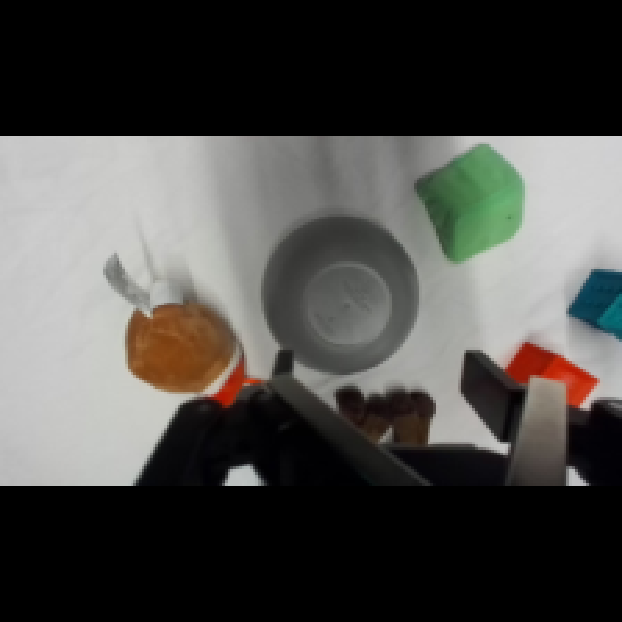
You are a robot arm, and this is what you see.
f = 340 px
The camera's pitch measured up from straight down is 10 degrees.
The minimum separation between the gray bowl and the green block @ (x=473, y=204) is 44 mm.
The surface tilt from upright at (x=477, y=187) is 63 degrees.
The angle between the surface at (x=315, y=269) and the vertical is 63 degrees.
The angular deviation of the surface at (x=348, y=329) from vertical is 83 degrees.
